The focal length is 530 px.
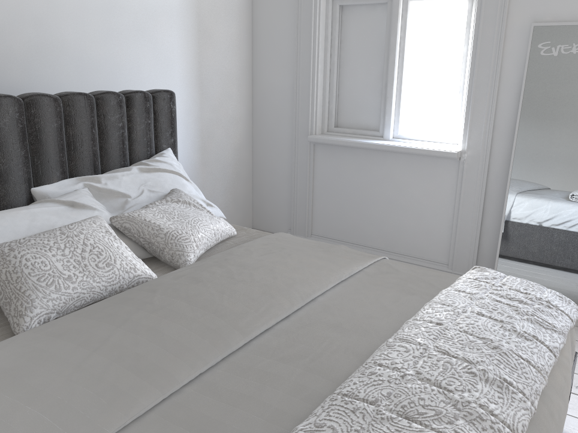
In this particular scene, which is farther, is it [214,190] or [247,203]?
[247,203]

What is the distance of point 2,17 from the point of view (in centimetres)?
252

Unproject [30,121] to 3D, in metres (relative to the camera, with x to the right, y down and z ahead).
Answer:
(-1.07, -0.39, 2.21)

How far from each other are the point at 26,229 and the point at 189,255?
0.60 metres

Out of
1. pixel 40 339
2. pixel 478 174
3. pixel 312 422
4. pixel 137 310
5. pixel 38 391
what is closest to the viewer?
pixel 312 422

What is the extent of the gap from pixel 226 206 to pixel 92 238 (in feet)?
7.42

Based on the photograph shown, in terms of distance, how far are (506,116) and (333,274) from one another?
1.79 m

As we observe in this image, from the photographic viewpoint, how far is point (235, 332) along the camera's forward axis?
58.3 inches

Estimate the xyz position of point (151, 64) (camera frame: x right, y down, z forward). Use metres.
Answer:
(-0.84, -0.94, 3.28)

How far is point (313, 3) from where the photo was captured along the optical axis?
11.9 feet

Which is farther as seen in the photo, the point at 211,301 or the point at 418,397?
the point at 211,301

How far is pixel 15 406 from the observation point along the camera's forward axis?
3.91 feet

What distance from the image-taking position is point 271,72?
13.0ft

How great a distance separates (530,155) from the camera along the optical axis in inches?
118

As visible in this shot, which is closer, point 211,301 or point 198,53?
point 211,301

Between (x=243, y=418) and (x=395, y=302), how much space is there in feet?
2.47

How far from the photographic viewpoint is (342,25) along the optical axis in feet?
12.2

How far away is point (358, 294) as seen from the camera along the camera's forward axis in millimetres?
1814

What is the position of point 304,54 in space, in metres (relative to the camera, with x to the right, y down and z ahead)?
(0.11, -1.14, 3.75)

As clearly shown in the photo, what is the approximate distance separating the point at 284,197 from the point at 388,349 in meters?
2.85

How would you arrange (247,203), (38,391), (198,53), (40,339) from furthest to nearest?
(247,203)
(198,53)
(40,339)
(38,391)

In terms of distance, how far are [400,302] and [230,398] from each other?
2.39 feet

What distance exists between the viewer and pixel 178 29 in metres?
3.41
